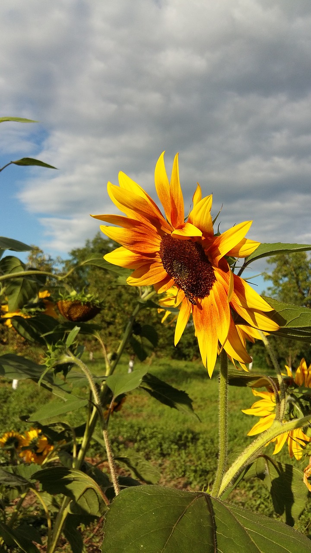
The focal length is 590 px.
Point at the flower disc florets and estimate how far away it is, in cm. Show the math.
Location: (187, 266)
Edges: (165, 234), (207, 295)
Size in the image = sqrt((207 - 165)**2 + (295 - 234)**2) = 74 px
True size ~ 5.5 cm
Distance from the camera = focal length * true size / size in the image = 590 * 5.5 / 74 = 43.9 cm
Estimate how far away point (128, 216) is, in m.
0.44
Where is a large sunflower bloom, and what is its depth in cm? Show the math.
Location: (186, 260)
Edges: (119, 174), (250, 360)
Size in the image = sqrt((250 - 119)**2 + (360 - 174)**2) = 228 px
True size ~ 16.7 cm
Distance from the camera = focal length * true size / size in the image = 590 * 16.7 / 228 = 43.2 cm
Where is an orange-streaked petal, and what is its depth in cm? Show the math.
Location: (206, 332)
Edges: (202, 299), (211, 376)
Size in the image = sqrt((211 - 202)**2 + (376 - 299)**2) = 78 px
True size ~ 5.7 cm
Distance from the camera = focal length * true size / size in the image = 590 * 5.7 / 78 = 43.1 cm
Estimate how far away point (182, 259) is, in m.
0.43
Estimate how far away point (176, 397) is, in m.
0.68
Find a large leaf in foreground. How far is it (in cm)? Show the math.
Location: (74, 489)
Edges: (38, 470), (104, 507)
Size in the image = sqrt((104 - 38)**2 + (507 - 470)**2) = 76 px
True size ~ 7.3 cm
Distance from the camera = focal length * true size / size in the image = 590 * 7.3 / 76 = 56.7 cm
